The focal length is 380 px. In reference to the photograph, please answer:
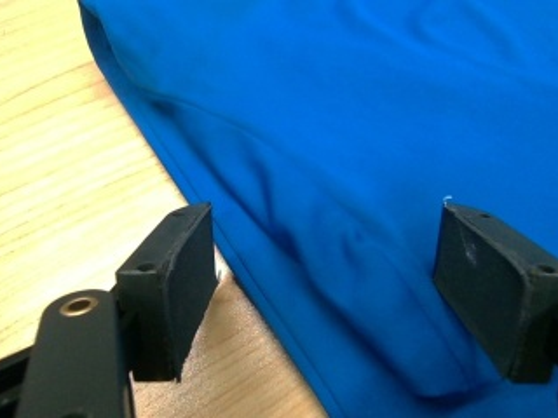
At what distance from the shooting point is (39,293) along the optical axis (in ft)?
0.369

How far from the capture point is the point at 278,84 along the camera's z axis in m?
0.153

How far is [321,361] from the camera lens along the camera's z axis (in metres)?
0.098

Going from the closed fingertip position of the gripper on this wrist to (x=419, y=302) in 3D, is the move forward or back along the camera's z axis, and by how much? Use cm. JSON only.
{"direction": "back", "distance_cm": 2.3}

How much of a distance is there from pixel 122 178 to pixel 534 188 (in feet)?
0.454

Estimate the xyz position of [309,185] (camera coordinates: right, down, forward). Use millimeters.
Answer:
(9, -7, 111)

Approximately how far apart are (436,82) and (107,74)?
13.4 centimetres

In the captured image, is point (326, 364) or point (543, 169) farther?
point (543, 169)

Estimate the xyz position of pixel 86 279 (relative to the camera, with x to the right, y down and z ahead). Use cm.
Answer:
(-5.7, 2.1, 11.4)

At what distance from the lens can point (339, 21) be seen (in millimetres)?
171

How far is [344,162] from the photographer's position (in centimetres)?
13.0

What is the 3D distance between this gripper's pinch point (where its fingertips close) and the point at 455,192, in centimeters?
4.3

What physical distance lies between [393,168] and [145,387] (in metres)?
0.100

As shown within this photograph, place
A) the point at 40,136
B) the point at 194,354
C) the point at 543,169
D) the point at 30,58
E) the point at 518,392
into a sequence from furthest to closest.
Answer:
the point at 30,58 > the point at 40,136 > the point at 543,169 > the point at 194,354 > the point at 518,392

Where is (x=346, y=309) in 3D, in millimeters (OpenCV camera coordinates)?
(18, 27, 103)

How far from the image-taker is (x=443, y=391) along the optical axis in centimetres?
9.2

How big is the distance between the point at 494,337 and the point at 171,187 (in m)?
0.103

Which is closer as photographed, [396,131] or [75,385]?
[75,385]

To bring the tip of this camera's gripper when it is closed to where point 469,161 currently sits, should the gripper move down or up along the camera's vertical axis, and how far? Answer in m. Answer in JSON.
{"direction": "up", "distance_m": 0.024}

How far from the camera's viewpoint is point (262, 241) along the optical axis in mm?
117

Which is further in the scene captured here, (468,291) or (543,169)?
(543,169)

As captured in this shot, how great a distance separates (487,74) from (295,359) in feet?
0.441

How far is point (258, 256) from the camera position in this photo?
0.114 metres

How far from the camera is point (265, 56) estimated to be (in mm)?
160

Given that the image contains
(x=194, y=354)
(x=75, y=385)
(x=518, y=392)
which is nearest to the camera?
(x=75, y=385)

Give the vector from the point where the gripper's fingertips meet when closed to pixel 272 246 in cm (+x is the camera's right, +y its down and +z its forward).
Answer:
(-1.4, 0.4, 0.3)

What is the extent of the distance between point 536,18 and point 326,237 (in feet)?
0.505
